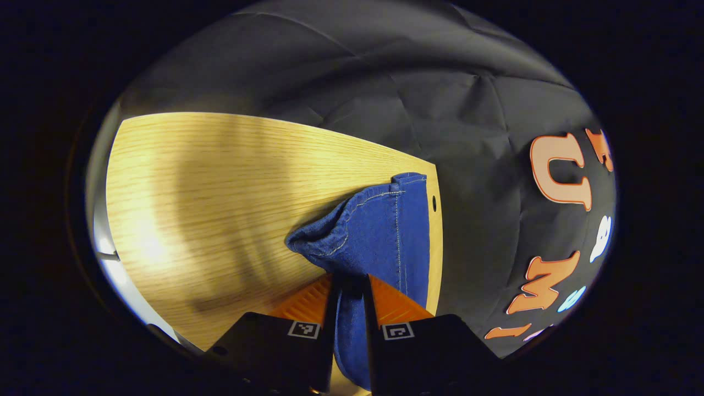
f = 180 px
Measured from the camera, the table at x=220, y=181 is 0.083 meters away.
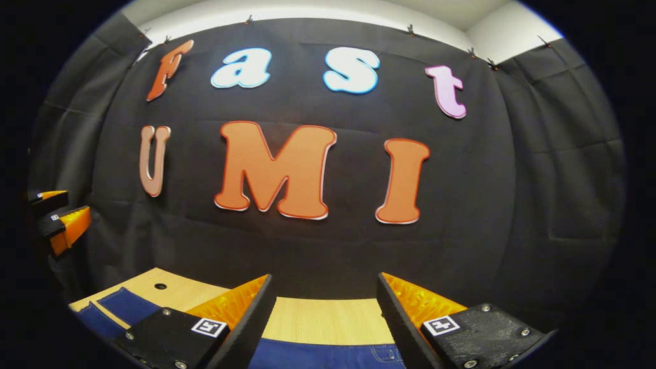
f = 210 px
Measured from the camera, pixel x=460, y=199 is 0.655 meters away.
